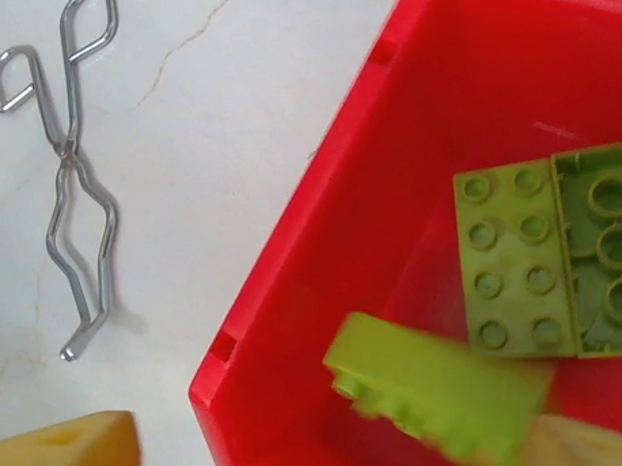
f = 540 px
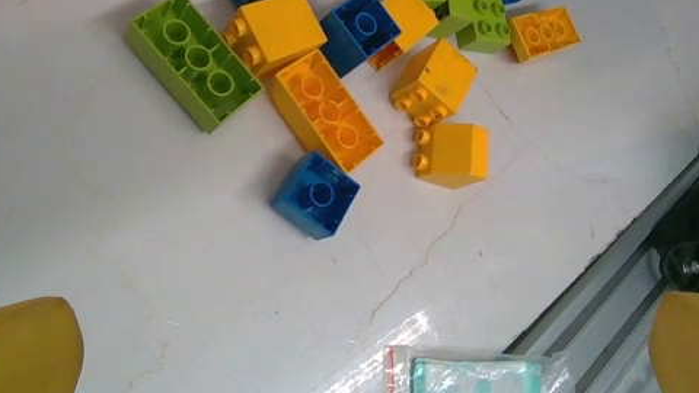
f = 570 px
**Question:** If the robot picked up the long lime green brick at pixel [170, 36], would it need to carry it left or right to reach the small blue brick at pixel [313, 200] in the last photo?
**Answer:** right

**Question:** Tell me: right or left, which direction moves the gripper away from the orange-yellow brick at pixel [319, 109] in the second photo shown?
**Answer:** right

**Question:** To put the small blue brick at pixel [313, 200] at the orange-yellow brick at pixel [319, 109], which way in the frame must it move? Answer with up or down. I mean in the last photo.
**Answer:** up

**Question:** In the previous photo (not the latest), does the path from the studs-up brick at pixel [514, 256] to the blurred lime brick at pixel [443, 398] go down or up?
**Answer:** down

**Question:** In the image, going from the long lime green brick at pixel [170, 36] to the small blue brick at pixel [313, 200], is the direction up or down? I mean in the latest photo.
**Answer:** down

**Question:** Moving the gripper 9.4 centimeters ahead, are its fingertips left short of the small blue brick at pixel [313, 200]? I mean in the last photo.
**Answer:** yes

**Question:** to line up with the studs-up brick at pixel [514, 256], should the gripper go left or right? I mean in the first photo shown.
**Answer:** right

